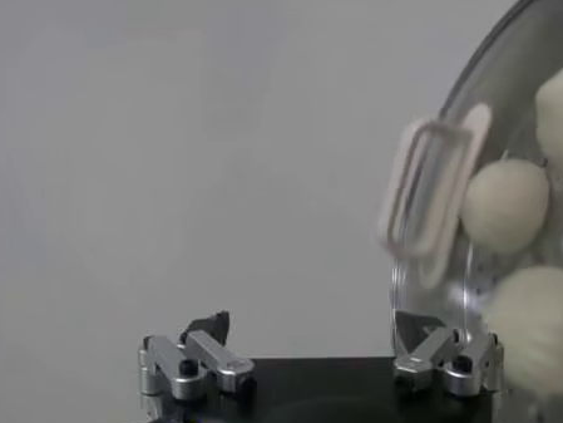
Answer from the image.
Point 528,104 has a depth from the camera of 33.7 centimeters.
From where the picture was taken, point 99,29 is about 57.1 centimeters away.
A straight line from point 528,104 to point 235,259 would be 40.6 centimeters long.
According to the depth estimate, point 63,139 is 58.3 centimeters from the camera.
